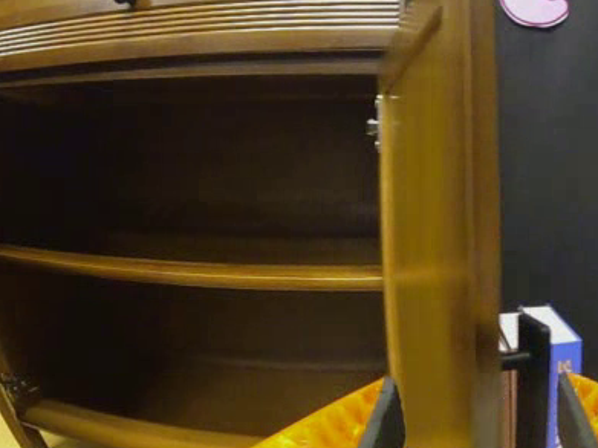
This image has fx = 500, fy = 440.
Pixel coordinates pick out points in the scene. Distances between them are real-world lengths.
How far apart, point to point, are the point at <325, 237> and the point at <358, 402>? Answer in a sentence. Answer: The segment joining the point at <325, 237> and the point at <358, 402> has a length of 65.8 cm.
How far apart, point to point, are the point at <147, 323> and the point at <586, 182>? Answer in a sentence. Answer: The segment joining the point at <147, 323> and the point at <586, 182> has a length of 92.7 cm.
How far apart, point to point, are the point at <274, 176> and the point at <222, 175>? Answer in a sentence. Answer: The segment joining the point at <274, 176> and the point at <222, 175> has a length of 9.5 cm.
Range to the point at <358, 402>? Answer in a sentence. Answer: The camera is separated from the point at <358, 402> by 14.0 cm.
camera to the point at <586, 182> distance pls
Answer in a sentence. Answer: From where the picture was taken, the point at <586, 182> is about 84.3 cm away.
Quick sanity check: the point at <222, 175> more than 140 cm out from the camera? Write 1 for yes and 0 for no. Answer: 0
